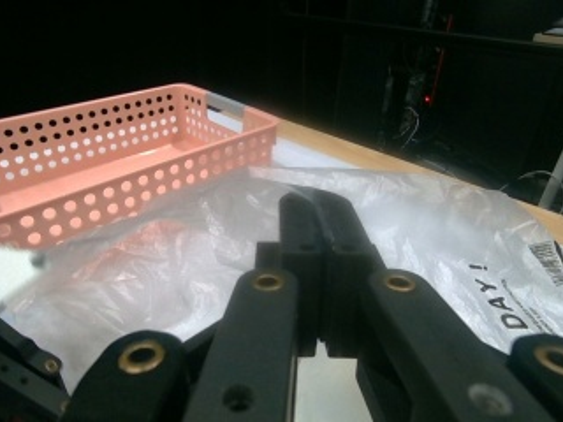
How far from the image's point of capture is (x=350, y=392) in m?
0.236

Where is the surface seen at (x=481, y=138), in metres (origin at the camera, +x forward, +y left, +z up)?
(1.721, -0.902, 0.330)

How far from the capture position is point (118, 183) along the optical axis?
0.311m

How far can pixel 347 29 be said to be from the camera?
3.845 feet

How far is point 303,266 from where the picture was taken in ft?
0.263

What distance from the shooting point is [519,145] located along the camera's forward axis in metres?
1.575

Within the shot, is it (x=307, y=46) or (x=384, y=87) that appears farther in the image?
(x=384, y=87)

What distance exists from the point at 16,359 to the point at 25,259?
6.1 cm

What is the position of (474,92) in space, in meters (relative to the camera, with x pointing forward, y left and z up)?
(1.699, -0.860, 0.530)

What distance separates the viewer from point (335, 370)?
24.9cm

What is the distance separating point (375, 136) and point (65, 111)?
5.007 ft

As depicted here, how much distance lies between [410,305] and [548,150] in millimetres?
1758

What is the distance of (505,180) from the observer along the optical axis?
65.46 inches

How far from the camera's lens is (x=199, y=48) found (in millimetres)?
1207

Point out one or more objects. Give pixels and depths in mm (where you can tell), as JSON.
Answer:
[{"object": "bag", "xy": [437, 218]}, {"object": "basket", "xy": [85, 159], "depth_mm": 475}]

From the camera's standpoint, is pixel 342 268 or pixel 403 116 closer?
pixel 342 268

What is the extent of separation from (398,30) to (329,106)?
629 mm

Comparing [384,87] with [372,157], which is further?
[384,87]
